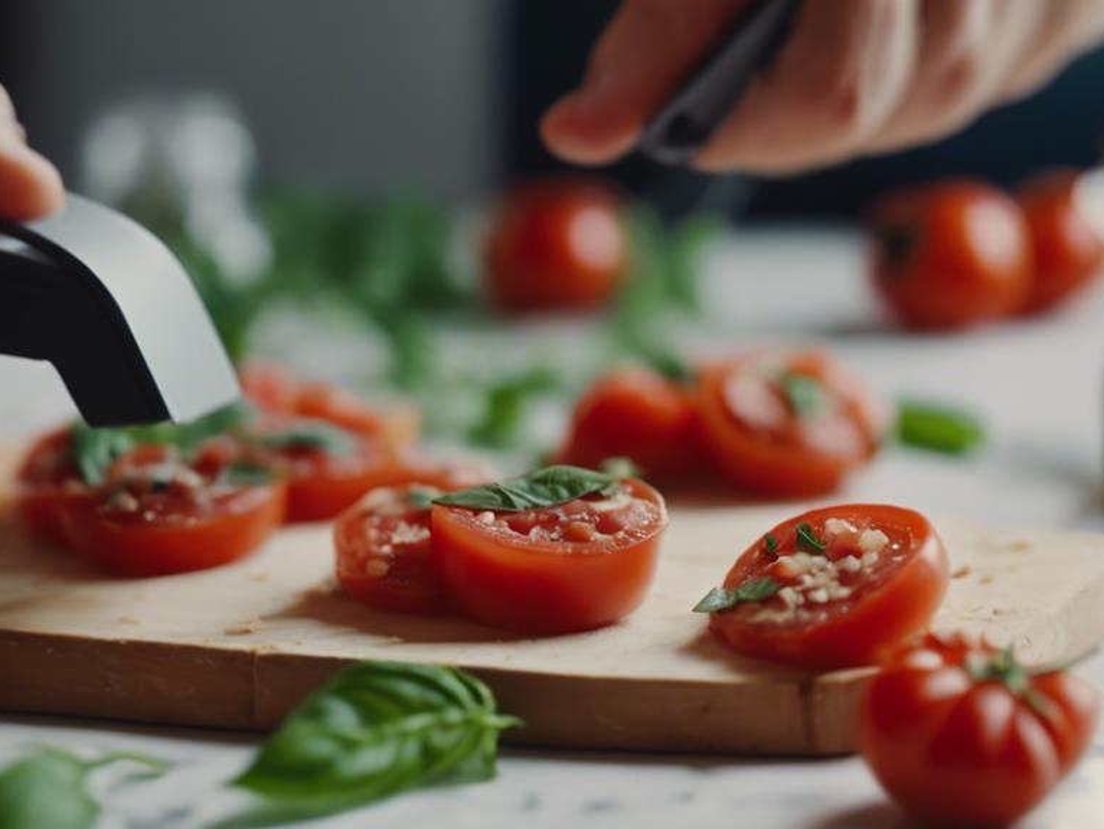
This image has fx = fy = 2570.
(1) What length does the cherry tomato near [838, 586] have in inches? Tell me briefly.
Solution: Maybe 2.0 inches.
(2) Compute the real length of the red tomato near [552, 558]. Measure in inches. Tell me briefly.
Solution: Roughly 1.9 inches.
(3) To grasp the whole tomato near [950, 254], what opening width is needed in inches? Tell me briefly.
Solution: Maybe 2.3 inches.
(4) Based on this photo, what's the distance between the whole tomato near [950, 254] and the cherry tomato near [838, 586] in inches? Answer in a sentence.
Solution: I'd say 19.1 inches.
